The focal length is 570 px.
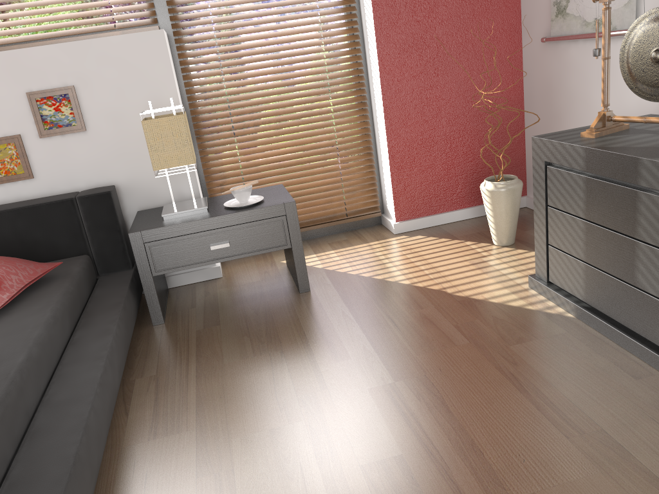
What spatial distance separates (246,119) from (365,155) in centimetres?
69

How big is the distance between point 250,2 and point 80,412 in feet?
6.97

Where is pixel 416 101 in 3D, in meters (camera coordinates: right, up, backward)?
(0.45, 0.76, -2.99)

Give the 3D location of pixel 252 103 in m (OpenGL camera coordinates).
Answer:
(-0.40, 0.75, -2.98)

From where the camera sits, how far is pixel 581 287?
198cm

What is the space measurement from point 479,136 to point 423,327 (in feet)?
4.73

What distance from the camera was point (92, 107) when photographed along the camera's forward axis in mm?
2567

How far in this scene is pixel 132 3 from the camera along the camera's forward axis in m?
2.78

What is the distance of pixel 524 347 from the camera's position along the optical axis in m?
1.87

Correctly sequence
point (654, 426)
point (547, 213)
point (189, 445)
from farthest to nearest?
1. point (547, 213)
2. point (189, 445)
3. point (654, 426)

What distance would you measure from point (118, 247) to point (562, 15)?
90.3 inches

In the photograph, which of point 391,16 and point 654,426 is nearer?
point 654,426

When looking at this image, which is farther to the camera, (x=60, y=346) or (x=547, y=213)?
(x=547, y=213)

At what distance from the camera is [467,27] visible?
9.63 ft

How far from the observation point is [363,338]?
209cm

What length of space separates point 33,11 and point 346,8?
150 centimetres

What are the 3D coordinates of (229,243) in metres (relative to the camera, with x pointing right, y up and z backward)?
(-0.43, 0.02, -2.44)

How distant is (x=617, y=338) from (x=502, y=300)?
484mm

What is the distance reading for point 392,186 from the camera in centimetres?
310

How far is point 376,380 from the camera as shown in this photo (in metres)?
1.82

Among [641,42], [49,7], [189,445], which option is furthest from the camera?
[49,7]

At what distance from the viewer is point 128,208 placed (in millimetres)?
2728

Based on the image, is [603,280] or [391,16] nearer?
[603,280]
